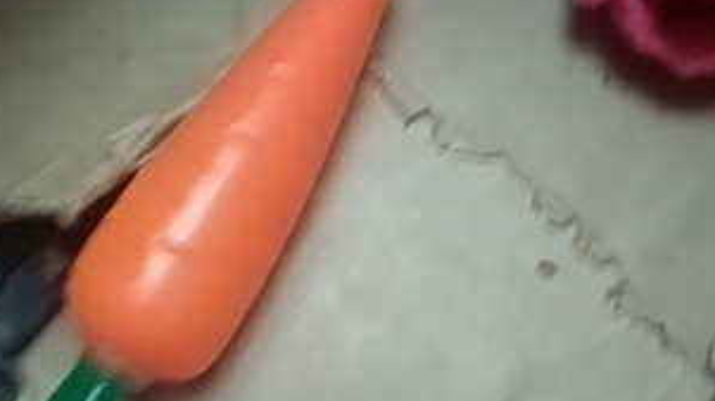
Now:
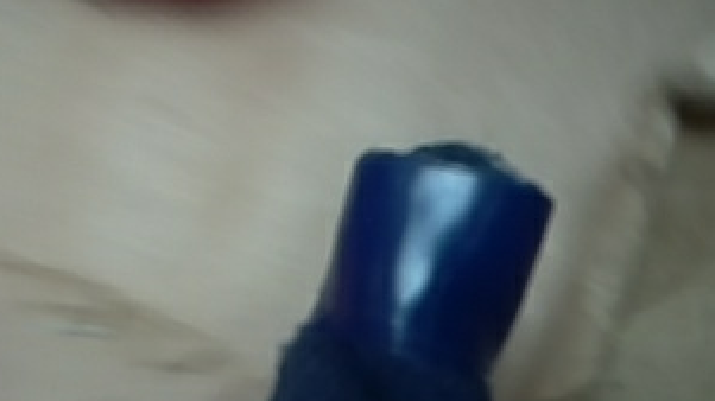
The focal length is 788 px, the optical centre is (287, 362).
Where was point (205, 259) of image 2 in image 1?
[626, 214]
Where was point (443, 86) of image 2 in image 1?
out of view
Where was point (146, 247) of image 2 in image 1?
[598, 198]
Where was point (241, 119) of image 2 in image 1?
[664, 159]
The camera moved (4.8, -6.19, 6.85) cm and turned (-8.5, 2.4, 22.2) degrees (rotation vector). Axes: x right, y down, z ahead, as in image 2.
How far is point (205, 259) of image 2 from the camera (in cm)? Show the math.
Same point in image 1: (626, 214)
Lens distortion: small
Without the rotation = (626, 214) rotated by (8.5, -2.4, -22.2) degrees = (498, -23)
Disparity in x = 498 - 205 = 293 px
Pixels from centre = 498 - 287 = 211 px
Depth = (focal length * move right - pixels from centre * move ahead) / disparity = (788 * 4.8 - 211 * 6.85) / 293 = (3782.4 - 1445.35) / 293 = 2337.05 / 293 = 8.0 cm
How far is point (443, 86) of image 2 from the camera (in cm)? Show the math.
Same point in image 1: out of view, so can't triangulate
Depth by eye ≈ 7.5 cm
